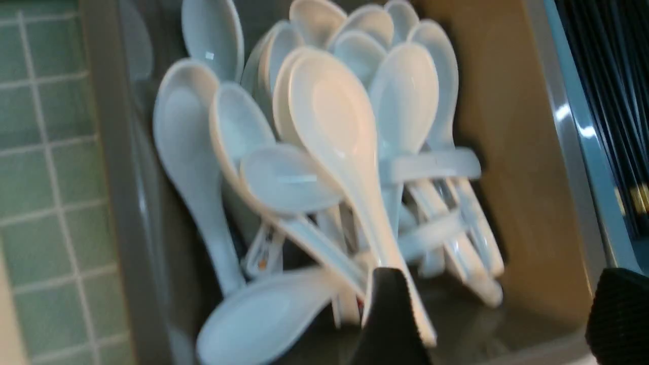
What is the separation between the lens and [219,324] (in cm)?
21.3

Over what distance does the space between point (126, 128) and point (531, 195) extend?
21.1cm

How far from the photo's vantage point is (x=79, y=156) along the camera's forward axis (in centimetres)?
25.6

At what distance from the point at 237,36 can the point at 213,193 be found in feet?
0.28

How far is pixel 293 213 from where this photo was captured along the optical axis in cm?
21.7

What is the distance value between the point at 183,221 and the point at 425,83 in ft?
0.47

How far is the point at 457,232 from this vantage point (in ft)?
0.82

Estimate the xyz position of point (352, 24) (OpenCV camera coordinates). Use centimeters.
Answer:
(1.4, -8.8, 24.6)

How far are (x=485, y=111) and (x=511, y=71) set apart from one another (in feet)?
0.09

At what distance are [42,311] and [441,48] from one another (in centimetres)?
26.1

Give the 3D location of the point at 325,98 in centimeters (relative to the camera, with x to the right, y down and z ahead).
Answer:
(0.0, -4.4, 22.6)

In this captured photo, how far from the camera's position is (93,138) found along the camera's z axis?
260mm

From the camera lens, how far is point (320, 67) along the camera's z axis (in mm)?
222

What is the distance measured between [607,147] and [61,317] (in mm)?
370

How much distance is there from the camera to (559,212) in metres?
0.25

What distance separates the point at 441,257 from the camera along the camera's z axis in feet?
0.82

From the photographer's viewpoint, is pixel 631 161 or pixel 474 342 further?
pixel 631 161

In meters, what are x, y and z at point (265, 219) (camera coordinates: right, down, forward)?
(-0.031, 0.016, 0.236)

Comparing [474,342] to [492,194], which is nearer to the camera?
[474,342]

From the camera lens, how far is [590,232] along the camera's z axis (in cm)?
23.9
